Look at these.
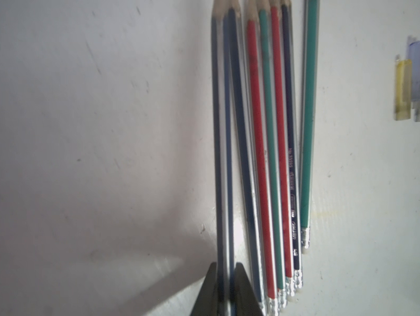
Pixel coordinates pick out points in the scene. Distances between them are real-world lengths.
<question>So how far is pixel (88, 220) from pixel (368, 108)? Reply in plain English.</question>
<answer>About 210 millimeters apart.</answer>
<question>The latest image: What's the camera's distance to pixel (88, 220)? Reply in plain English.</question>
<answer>76 millimeters, roughly.</answer>
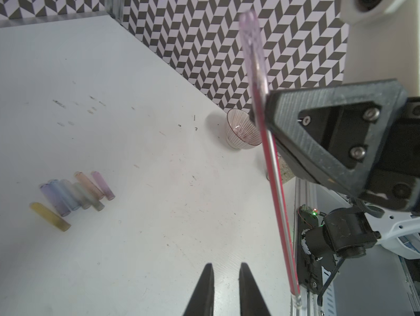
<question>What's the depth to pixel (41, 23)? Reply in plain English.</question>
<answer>About 408 millimeters.</answer>
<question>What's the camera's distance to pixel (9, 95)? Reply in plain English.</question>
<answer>The depth is 297 millimeters.</answer>
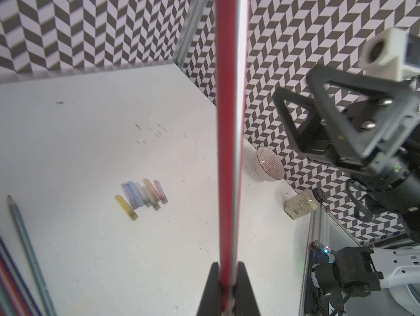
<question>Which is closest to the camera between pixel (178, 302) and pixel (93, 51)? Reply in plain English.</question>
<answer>Pixel (178, 302), it seems.</answer>
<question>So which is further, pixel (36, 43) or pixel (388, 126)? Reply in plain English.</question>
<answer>The more distant is pixel (36, 43).</answer>
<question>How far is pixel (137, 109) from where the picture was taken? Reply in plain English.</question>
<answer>Depth: 459 millimeters.</answer>
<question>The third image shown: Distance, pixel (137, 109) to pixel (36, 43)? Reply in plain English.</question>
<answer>roughly 190 millimeters</answer>
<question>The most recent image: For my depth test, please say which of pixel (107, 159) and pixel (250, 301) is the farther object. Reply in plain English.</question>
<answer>Pixel (107, 159) is more distant.</answer>
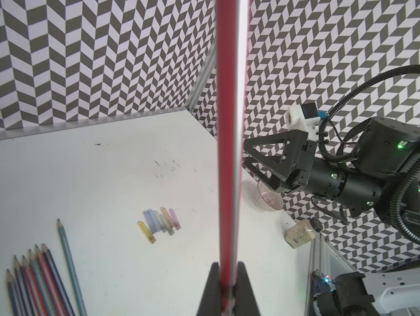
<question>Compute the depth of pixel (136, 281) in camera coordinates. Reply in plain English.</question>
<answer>It's roughly 301 millimeters from the lens.</answer>
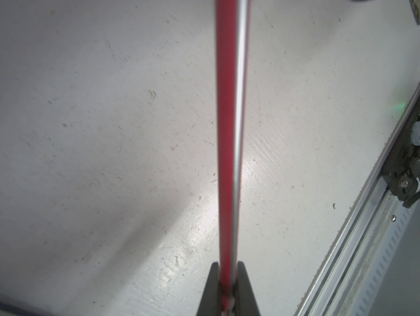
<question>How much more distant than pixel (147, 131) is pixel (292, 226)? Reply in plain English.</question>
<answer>Estimated 51 millimeters.</answer>
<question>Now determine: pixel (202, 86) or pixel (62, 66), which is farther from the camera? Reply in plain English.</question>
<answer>That would be pixel (202, 86).</answer>
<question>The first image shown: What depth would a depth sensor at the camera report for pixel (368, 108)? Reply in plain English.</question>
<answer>About 147 millimeters from the camera.</answer>
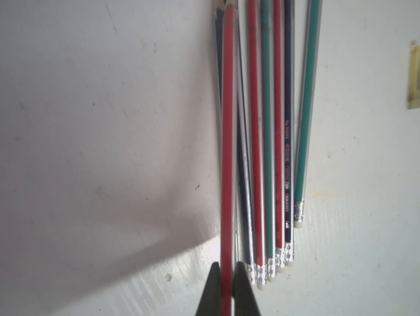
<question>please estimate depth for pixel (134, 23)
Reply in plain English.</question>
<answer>90 millimeters, roughly.</answer>
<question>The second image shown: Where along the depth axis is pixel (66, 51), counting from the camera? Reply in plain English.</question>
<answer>Maybe 397 millimeters.</answer>
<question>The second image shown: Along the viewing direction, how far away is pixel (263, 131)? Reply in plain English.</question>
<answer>Estimated at 92 millimeters.</answer>
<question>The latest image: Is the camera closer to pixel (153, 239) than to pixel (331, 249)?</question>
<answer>Yes</answer>
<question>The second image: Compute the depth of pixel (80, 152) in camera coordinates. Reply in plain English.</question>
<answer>The camera is 297 millimeters from pixel (80, 152).</answer>
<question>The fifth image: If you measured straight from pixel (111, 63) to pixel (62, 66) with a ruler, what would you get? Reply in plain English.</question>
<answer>Just about 27 millimeters.</answer>
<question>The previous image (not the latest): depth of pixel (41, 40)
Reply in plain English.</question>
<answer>It's roughly 114 millimeters from the lens.</answer>
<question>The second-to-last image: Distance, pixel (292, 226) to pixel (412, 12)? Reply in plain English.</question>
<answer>It comes to 364 millimeters.</answer>
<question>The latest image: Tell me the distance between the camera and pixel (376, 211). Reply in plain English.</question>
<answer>Approximately 160 millimeters.</answer>
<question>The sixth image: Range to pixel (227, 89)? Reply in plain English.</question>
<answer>Close to 90 millimeters.</answer>
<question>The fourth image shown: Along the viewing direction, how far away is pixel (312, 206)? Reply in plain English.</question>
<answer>Close to 702 millimeters.</answer>
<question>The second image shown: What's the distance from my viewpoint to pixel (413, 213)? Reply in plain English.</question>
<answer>Depth: 87 millimeters.</answer>
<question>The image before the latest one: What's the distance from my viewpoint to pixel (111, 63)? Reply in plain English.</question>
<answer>Roughly 126 millimeters.</answer>
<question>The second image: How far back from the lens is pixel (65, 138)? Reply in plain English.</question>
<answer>Depth: 297 millimeters.</answer>
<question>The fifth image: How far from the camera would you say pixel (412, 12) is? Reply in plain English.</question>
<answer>The camera is 267 millimeters from pixel (412, 12).</answer>
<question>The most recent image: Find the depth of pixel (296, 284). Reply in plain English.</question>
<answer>Around 139 millimeters.</answer>
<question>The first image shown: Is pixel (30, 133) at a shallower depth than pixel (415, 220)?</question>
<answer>Yes</answer>
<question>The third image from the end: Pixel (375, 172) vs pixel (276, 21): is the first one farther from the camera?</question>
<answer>No</answer>
